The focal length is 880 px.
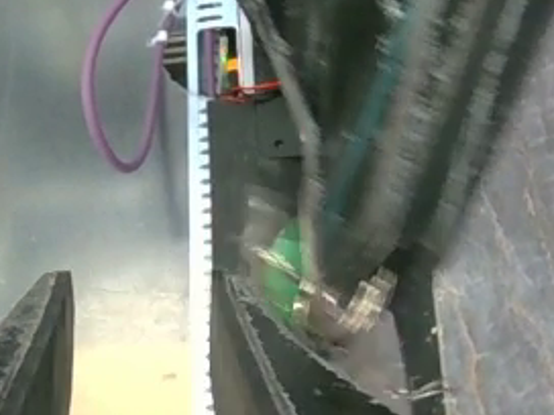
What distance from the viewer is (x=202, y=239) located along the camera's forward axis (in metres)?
0.591

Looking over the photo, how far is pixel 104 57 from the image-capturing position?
646 millimetres

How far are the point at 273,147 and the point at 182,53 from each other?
0.103m

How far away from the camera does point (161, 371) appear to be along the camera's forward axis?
566 millimetres

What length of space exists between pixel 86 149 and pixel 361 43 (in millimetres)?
511

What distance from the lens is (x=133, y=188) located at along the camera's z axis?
61.0cm

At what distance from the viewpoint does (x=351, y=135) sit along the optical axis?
0.120 m

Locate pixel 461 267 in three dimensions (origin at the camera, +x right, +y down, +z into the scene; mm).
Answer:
(113, 37, 575)

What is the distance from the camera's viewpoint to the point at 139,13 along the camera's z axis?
2.153ft

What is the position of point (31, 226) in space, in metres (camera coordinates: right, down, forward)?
(-0.175, 0.014, 0.607)

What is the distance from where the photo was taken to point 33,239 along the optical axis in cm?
60.3

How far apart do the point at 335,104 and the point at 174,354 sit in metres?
0.459

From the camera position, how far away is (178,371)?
56.5 centimetres

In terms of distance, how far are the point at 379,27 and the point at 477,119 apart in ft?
0.082

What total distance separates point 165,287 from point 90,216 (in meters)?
0.076

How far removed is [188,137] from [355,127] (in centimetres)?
50.6

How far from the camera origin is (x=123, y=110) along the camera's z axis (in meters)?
0.630

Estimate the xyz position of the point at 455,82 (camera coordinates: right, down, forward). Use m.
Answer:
(0.022, -0.016, 0.113)
